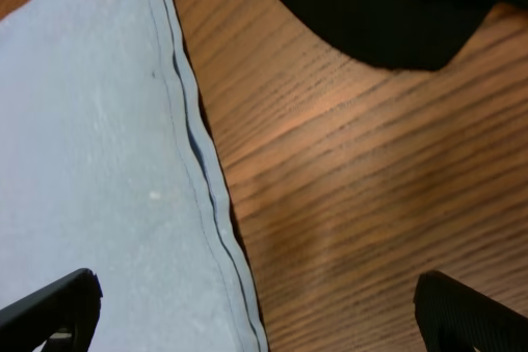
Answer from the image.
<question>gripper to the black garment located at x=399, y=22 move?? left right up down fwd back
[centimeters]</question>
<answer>Right 6 centimeters, then up 7 centimeters, then forward 8 centimeters.</answer>
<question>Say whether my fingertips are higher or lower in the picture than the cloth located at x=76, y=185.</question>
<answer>Lower.</answer>
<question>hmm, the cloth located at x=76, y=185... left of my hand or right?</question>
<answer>Left.</answer>
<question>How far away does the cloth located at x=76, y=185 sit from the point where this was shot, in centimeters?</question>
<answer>22 centimeters.</answer>
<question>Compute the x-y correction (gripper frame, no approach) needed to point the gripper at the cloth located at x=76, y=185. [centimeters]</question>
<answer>Left 12 centimeters, then down 3 centimeters.</answer>
